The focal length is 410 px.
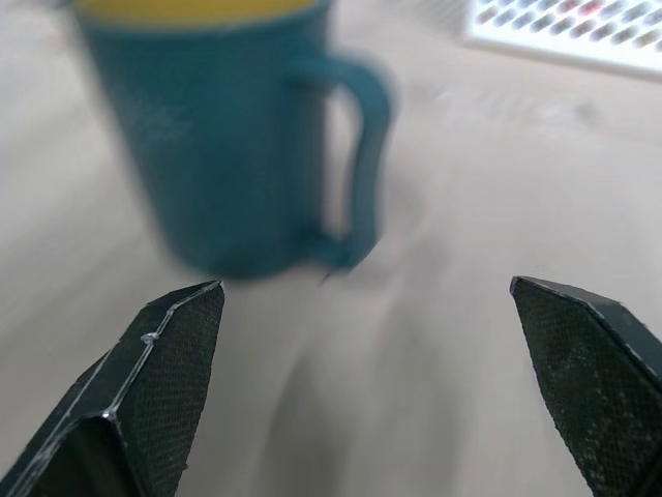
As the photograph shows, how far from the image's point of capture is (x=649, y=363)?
0.060 metres

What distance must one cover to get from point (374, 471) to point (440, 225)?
0.335 feet

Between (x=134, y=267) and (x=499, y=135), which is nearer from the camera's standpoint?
(x=134, y=267)

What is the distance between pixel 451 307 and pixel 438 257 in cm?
2.5

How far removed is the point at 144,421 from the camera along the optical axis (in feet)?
0.204

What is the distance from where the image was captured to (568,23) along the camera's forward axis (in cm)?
30.1

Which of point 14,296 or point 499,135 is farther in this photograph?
point 499,135

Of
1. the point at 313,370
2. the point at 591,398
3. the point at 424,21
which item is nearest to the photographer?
the point at 591,398

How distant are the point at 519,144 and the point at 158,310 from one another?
8.39 inches

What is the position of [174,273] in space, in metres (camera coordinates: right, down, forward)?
(-0.058, 0.010, 0.155)

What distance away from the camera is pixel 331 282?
15.3cm

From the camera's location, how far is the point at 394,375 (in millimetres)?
126

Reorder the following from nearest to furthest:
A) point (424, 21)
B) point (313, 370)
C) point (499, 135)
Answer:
point (313, 370)
point (499, 135)
point (424, 21)

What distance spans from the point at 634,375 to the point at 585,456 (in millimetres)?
21

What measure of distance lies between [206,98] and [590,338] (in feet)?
0.325

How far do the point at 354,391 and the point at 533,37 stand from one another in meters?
0.321

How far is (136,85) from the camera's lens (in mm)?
103

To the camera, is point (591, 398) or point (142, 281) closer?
point (591, 398)

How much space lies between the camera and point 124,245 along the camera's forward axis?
16.6 cm

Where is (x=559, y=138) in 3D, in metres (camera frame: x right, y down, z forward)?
(0.131, -0.062, 0.227)

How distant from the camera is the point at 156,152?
118mm

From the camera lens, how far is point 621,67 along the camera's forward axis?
290 millimetres

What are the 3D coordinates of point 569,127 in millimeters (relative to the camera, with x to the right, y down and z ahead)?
(142, -70, 235)
